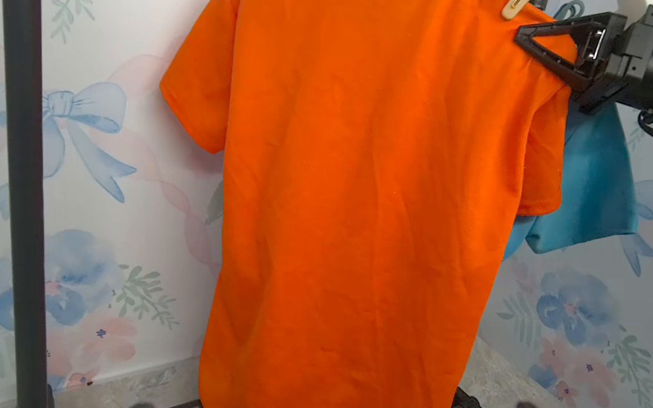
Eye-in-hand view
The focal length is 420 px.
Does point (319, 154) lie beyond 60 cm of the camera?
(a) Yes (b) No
b
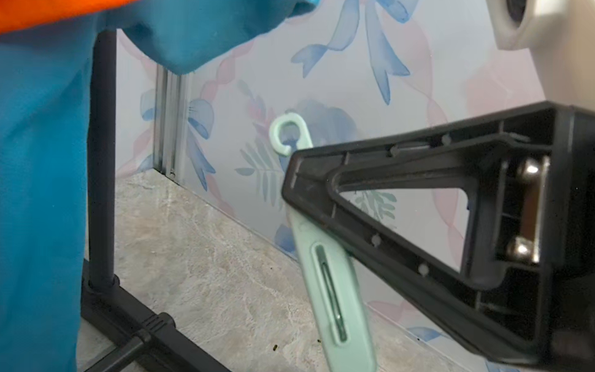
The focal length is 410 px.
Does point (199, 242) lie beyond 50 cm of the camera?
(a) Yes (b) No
a
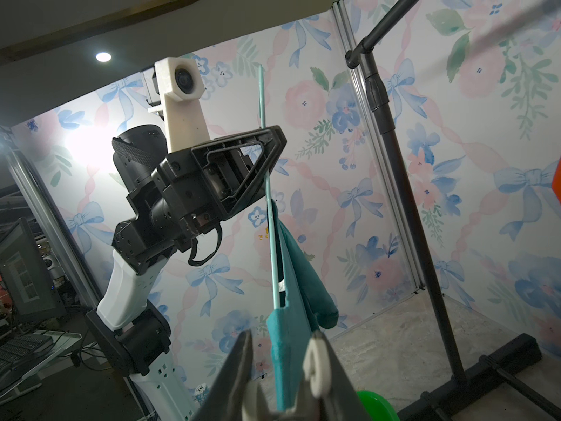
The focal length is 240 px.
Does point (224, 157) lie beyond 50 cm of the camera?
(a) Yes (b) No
b
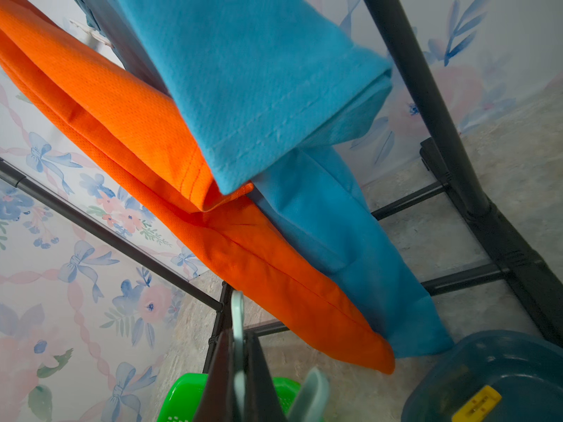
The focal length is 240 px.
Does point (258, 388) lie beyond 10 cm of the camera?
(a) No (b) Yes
a
